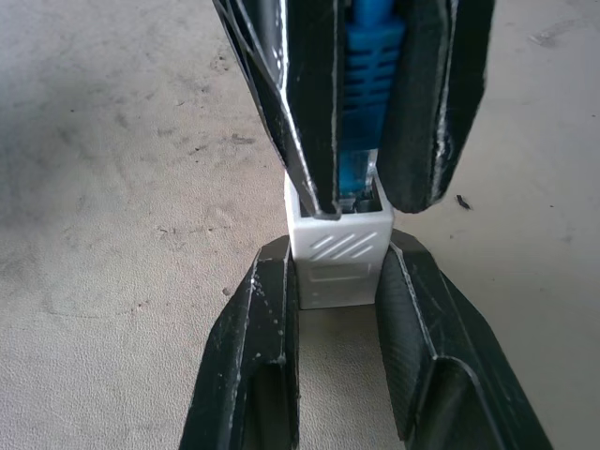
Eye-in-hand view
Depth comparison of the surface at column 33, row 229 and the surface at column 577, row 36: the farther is the surface at column 577, row 36.
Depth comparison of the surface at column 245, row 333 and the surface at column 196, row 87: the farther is the surface at column 196, row 87.
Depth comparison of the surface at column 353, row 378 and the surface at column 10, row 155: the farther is the surface at column 10, row 155.
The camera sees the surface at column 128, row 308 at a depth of ninety-five millimetres.
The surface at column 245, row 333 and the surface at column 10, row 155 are one hundred fourteen millimetres apart.
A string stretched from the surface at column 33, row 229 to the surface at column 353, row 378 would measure one hundred millimetres.
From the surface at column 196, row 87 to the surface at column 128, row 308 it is eighty-two millimetres.
